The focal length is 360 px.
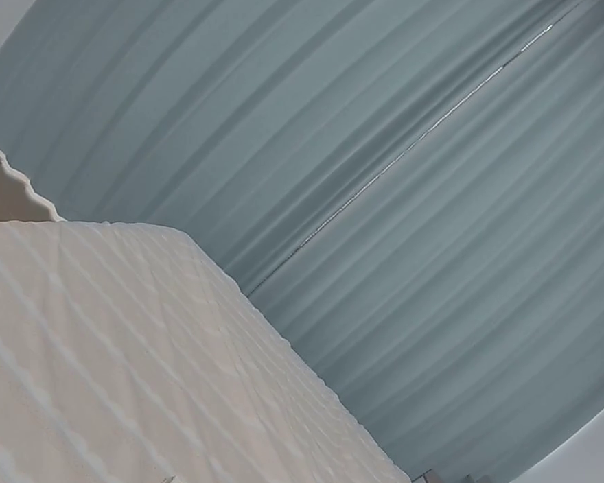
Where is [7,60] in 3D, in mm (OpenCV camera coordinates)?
(-1305, -979, 1325)

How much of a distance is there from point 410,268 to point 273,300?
564 millimetres

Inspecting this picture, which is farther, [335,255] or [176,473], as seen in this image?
[335,255]

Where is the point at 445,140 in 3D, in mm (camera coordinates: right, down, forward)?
(558, -408, 1412)

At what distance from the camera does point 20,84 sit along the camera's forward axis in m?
1.336

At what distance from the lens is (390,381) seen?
147.2cm

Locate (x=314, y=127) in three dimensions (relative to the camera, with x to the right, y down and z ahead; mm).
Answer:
(52, -432, 1395)

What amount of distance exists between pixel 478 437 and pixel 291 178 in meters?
1.480

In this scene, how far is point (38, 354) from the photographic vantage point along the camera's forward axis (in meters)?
0.294

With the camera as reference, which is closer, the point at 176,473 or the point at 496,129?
the point at 176,473

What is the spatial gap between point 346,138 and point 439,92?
0.421 metres

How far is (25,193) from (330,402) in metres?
1.588

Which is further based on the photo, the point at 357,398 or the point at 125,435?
the point at 357,398

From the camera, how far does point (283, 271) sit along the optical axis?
142.4 cm

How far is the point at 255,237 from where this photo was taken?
1413 millimetres

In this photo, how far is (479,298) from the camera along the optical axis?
1.462 m

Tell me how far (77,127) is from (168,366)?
135.4 cm

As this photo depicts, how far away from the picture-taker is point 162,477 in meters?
0.298

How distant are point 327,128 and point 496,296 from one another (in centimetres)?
96.6

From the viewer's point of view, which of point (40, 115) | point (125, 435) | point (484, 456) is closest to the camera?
point (125, 435)

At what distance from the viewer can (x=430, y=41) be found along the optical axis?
4.540 ft

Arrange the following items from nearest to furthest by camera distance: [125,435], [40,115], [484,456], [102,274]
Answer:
[125,435], [102,274], [40,115], [484,456]

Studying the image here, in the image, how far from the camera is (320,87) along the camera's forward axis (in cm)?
138.7
